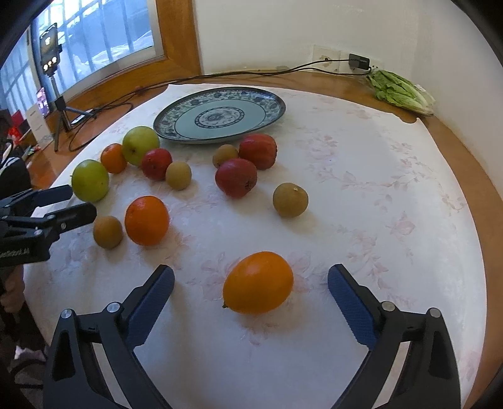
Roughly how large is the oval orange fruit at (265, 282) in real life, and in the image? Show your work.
Actual span ~ 3.5 cm
Opposite edges: (224, 281), (293, 284)
Span in pixels = sqrt((293 - 224)**2 + (284 - 281)**2) = 69 px
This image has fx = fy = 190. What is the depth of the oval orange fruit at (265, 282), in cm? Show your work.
Distance from the camera = focal length * actual span / span in pixels = 190 * 3.5 / 69 = 9.6 cm
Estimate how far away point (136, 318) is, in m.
0.060
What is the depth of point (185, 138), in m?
0.204
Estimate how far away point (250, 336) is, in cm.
9.5
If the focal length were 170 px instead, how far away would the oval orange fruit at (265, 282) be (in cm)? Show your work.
Distance from the camera = focal length * actual span / span in pixels = 170 * 3.5 / 69 = 8.6 cm
